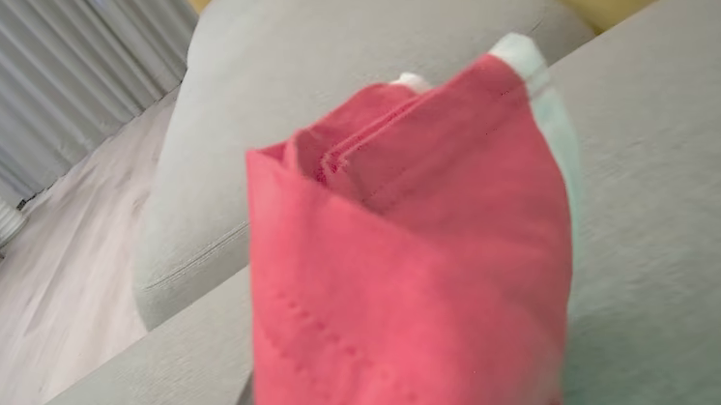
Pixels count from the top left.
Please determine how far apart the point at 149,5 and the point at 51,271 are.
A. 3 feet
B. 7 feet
B
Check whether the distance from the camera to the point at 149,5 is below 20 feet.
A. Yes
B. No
A
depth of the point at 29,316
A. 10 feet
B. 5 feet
B
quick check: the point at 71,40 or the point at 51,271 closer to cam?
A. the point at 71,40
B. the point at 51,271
B
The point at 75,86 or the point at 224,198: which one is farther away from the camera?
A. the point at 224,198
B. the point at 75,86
B
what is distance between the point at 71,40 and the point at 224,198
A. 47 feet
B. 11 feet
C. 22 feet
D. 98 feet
B
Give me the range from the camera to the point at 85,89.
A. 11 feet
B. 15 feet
A
